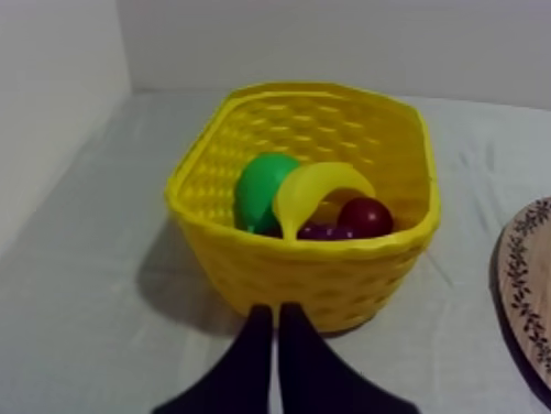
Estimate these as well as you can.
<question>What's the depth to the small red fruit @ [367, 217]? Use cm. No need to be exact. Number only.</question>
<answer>35</answer>
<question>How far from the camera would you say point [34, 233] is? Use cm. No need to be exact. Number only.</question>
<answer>45</answer>
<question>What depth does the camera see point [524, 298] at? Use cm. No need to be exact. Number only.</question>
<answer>32</answer>
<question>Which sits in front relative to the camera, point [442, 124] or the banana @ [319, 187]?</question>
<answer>banana @ [319, 187]</answer>
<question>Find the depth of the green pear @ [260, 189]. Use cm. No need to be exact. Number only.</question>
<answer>39</answer>
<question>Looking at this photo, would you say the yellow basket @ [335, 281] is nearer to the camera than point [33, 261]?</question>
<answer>Yes</answer>
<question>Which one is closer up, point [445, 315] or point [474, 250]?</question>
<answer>point [445, 315]</answer>
